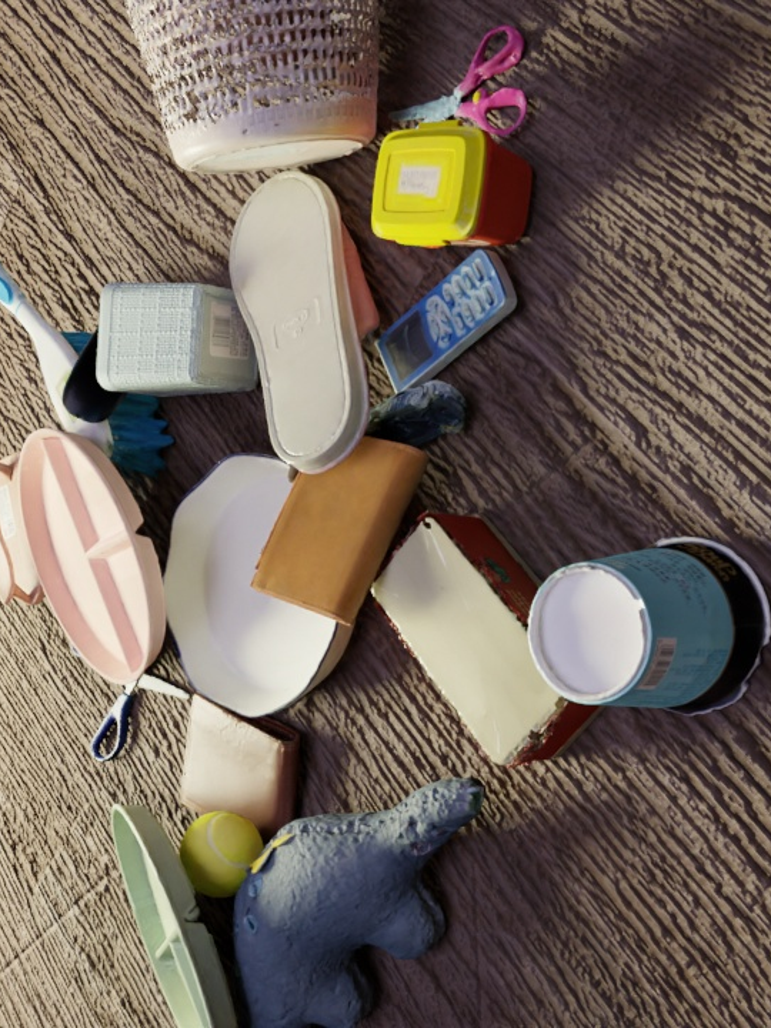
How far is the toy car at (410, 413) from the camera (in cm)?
93.5
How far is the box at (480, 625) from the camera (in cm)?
86.7
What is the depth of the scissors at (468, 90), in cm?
93.1
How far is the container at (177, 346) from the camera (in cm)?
107.4
